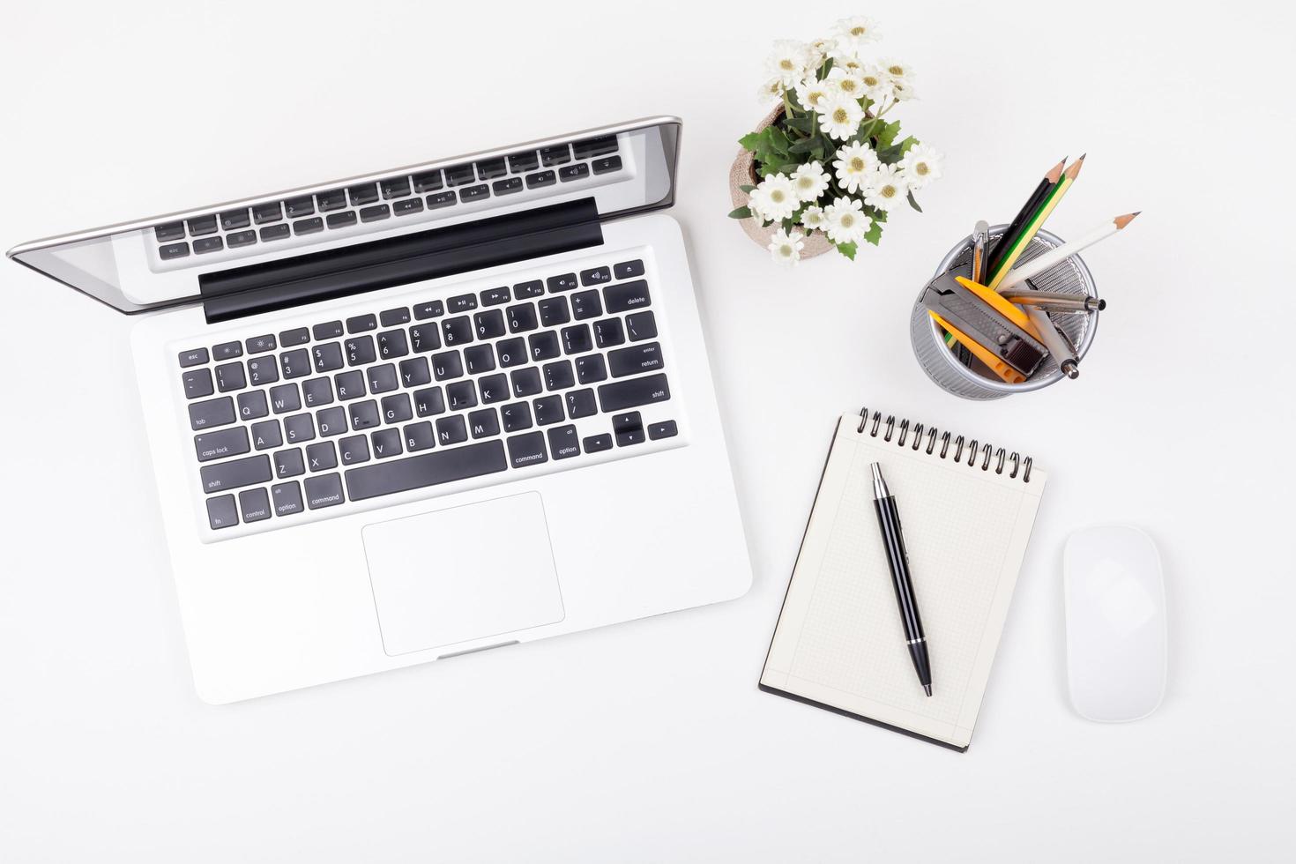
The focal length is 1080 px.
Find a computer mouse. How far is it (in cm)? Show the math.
Pixel: (1114, 623)
Edge pixels: (1110, 525), (1120, 722)
Size in the image = sqrt((1120 - 1110)^2 + (722 - 525)^2) = 197 px
True size ≈ 11.5 cm
Distance from the camera = focal length * true size / size in the image = 1080 * 11.5 / 197 = 63.0 cm
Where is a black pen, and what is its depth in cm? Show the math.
Pixel: (901, 577)
Edge pixels: (875, 463), (929, 693)
Size in the image = sqrt((929 - 875)^2 + (693 - 463)^2) = 236 px
True size ≈ 13.7 cm
Distance from the camera = focal length * true size / size in the image = 1080 * 13.7 / 236 = 62.7 cm
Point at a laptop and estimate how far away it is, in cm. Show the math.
Pixel: (422, 407)
Edge pixels: (148, 433), (713, 386)
Size in the image = sqrt((713 - 148)^2 + (433 - 386)^2) = 567 px
True size ≈ 32.3 cm
Distance from the camera = focal length * true size / size in the image = 1080 * 32.3 / 567 = 61.5 cm
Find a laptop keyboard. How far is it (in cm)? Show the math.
Pixel: (427, 395)
Edge pixels: (193, 442), (659, 345)
Size in the image = sqrt((659 - 193)^2 + (442 - 345)^2) = 476 px
True size ≈ 27.0 cm
Distance from the camera = focal length * true size / size in the image = 1080 * 27.0 / 476 = 61.3 cm
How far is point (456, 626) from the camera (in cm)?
61.9
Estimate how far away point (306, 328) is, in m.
0.614
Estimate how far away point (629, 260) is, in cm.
61.6
